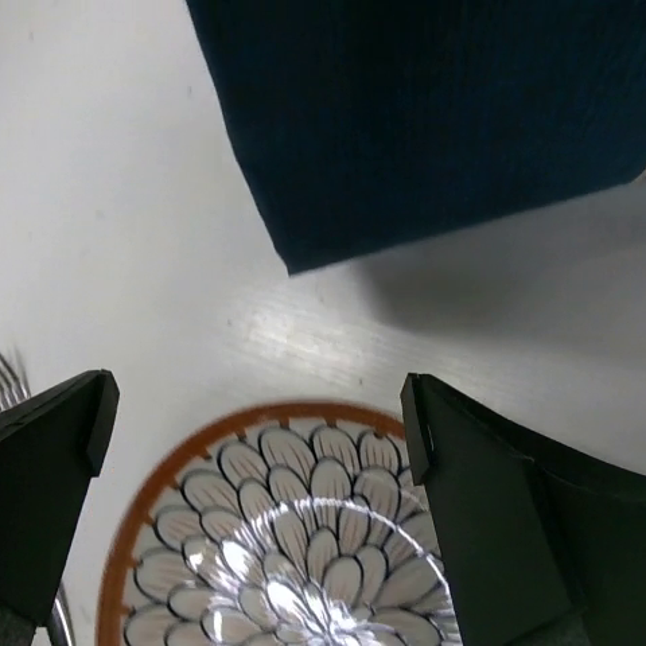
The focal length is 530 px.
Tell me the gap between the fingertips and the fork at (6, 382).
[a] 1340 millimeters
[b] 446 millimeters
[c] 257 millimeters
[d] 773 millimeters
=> [c]
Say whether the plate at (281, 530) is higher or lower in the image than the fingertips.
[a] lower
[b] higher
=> [a]
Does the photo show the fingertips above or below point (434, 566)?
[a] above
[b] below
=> [a]
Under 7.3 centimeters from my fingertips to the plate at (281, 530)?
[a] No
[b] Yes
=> [a]
